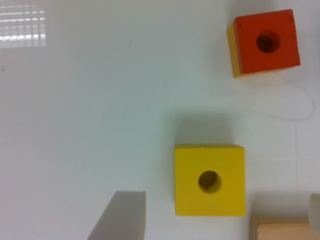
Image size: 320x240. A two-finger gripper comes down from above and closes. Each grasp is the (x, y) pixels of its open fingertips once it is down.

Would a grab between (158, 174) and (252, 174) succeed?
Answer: Yes

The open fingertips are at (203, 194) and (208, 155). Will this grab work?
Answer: No

